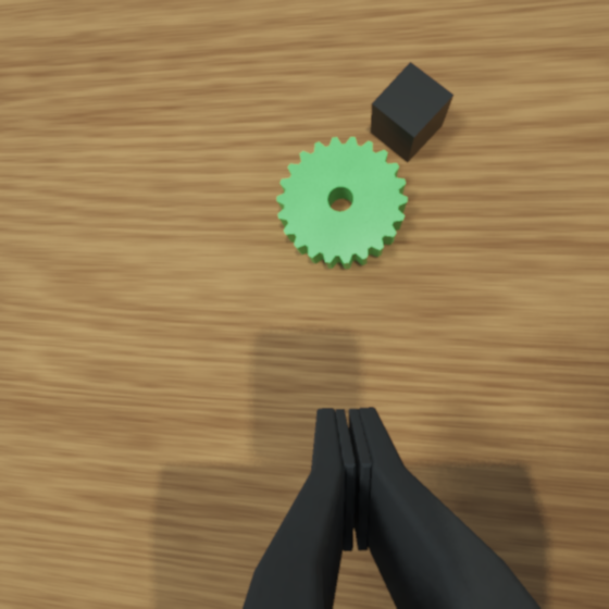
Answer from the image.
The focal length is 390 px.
**Question:** I'd like the distance from the camera to the cube at x=409, y=111. In millimeters, please. Digits only.
**Answer:** 160

**Question:** If you stretched a string from the gear at x=334, y=184 straight to the spot at pixel x=109, y=547, how long would it be, in millimeters? Digits only.
**Answer:** 199

**Question:** Please determine how far apart the cube at x=409, y=111 and the spot at pixel x=367, y=54 are. In millimeters, please. Digits only.
**Answer:** 53

**Question:** What's the distance to the spot at pixel x=238, y=182 from the camera position, in millimeters? Digits only.
**Answer:** 193

**Question:** Camera-to-spot at pixel x=367, y=54 range, in millimeters? Digits only.
**Answer:** 189

**Question:** What's the depth of the spot at pixel x=308, y=377 in this frame, in millimeters? Digits only.
**Answer:** 179

**Question:** Less than 80 mm from the camera: is that where the gear at x=334, y=184 is?
**Answer:** No

**Question:** What's the range from the camera to the spot at pixel x=160, y=581, in millimeters? Digits only.
**Answer:** 181

